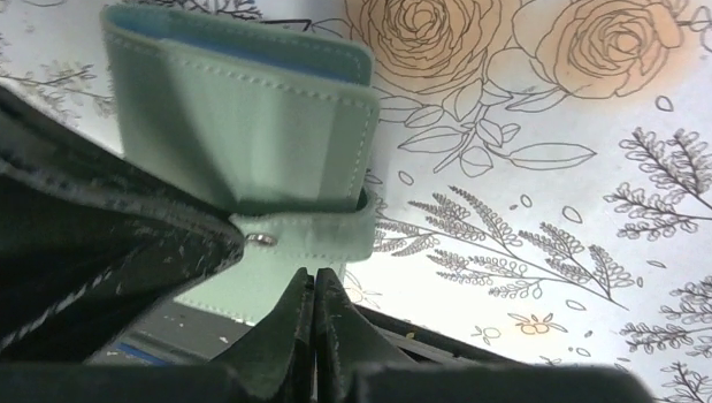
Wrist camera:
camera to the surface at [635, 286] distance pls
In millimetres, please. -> About 155 millimetres
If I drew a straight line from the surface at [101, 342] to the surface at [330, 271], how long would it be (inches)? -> About 2.5 inches
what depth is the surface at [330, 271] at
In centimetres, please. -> About 14.3 centimetres
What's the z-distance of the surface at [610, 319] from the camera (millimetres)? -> About 165 millimetres
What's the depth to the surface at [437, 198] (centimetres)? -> About 15.2 centimetres
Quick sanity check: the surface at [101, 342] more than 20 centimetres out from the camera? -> No
